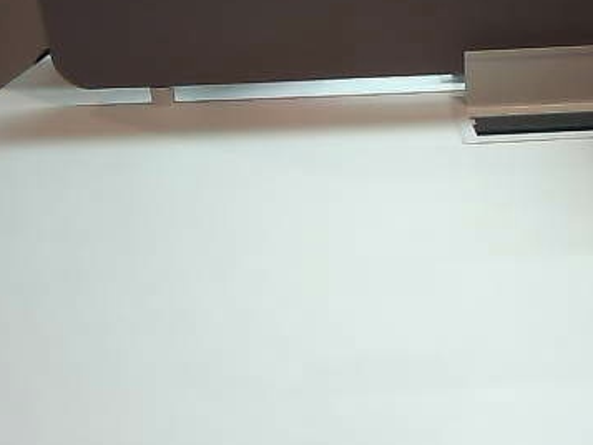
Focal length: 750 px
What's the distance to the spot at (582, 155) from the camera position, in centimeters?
approximately 60.6 cm
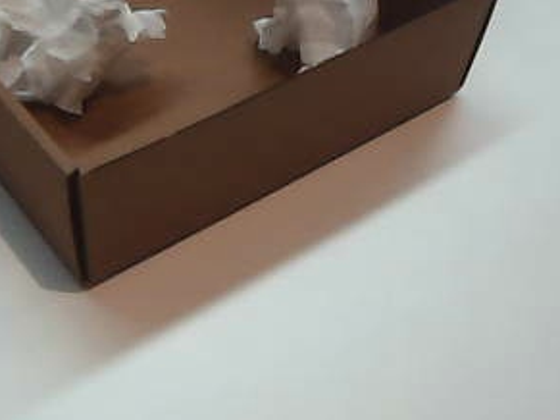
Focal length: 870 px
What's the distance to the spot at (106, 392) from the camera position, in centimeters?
approximately 29.8 cm
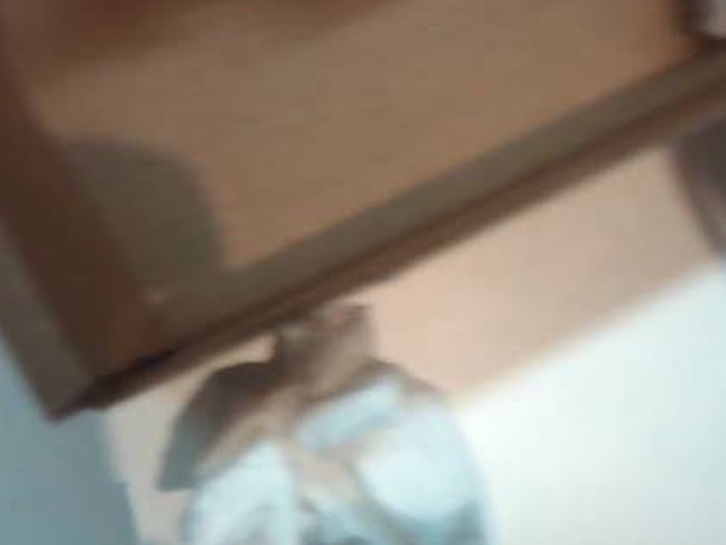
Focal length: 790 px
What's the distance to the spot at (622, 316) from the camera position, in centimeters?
approximately 16.4 cm
